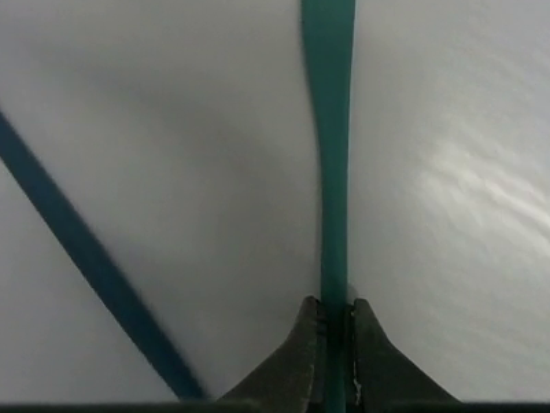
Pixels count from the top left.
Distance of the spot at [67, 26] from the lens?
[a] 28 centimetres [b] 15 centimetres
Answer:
b
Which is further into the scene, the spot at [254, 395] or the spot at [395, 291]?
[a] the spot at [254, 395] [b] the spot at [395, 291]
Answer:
b
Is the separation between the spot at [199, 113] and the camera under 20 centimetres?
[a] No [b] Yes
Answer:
b
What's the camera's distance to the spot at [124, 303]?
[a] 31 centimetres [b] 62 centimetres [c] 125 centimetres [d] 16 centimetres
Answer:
d
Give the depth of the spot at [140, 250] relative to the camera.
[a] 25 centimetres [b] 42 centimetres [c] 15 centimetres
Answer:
c
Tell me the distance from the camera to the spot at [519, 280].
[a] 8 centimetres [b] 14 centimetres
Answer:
b
